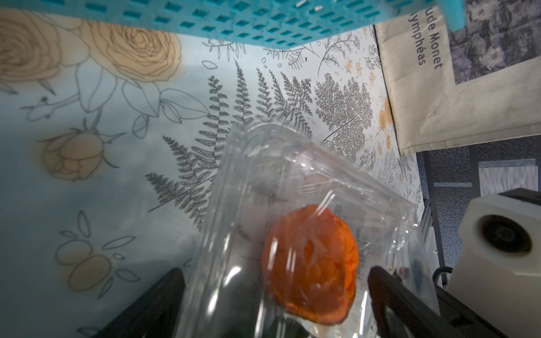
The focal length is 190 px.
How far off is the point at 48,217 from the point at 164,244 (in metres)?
0.04

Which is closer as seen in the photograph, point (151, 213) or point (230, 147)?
point (151, 213)

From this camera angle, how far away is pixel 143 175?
3.50 inches

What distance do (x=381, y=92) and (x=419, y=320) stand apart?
324 millimetres

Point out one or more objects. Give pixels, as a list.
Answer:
- clear clamshell container (293, 164)

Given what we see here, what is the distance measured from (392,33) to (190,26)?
34.1cm

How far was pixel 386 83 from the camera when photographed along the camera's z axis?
0.32m

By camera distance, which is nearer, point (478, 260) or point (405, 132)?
point (478, 260)

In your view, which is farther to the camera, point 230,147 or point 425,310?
point 230,147

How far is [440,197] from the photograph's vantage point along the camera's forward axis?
1.668 feet

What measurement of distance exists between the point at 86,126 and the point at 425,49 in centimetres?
40.3

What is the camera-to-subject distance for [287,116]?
0.16 metres

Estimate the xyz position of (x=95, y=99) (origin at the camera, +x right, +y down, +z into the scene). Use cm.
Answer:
(-7.4, -2.7, 7.9)

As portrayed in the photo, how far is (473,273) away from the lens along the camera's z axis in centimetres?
12.1

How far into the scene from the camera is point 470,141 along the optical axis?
0.30 m

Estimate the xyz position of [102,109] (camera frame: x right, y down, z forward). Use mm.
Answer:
(-73, -23, 80)

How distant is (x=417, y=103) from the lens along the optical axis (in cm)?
32.1

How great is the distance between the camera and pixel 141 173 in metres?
0.09
